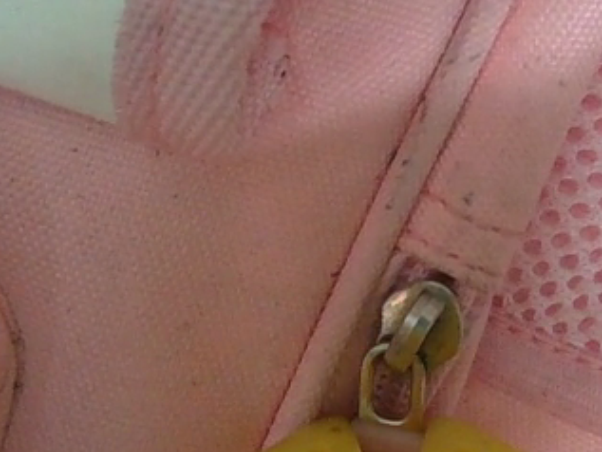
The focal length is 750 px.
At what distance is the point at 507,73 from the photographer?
8.1 cm

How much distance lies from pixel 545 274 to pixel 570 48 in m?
0.029

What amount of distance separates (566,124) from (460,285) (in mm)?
22

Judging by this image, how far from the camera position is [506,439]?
9.7 cm

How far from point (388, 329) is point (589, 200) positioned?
0.096 feet

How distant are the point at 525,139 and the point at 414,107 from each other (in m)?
0.013

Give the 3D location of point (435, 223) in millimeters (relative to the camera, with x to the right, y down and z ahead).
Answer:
(16, 0, 85)

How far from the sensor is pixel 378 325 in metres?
0.090

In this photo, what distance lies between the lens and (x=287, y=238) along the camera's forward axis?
0.298 feet

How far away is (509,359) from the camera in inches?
3.72

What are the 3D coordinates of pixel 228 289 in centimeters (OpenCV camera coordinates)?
(-0.9, 0.8, 9.2)

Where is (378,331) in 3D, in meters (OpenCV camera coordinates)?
(0.009, 0.013, 0.090)

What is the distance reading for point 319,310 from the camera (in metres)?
0.093

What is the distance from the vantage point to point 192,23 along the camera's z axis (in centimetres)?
7.7

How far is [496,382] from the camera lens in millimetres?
96

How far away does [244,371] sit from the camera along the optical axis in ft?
0.313

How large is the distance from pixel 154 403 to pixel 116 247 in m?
0.021

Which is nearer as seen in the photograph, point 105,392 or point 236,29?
point 236,29
